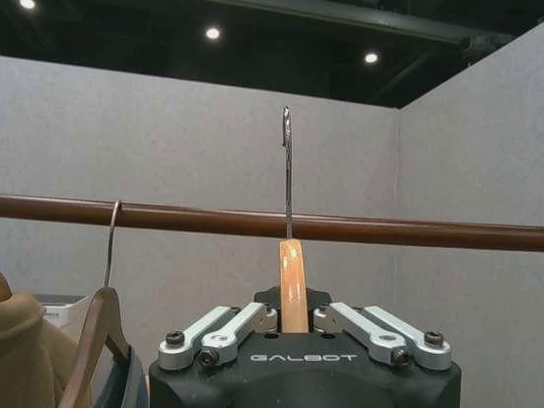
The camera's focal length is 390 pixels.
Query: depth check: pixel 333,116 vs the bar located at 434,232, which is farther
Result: Pixel 333,116.
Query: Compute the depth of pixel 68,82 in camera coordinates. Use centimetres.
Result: 199.0 centimetres.
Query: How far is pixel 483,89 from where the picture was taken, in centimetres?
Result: 134.1 centimetres.
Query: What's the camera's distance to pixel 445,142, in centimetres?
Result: 147.3 centimetres.
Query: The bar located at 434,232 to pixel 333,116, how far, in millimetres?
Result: 1852 millimetres.
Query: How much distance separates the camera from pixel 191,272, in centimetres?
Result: 204.6 centimetres.
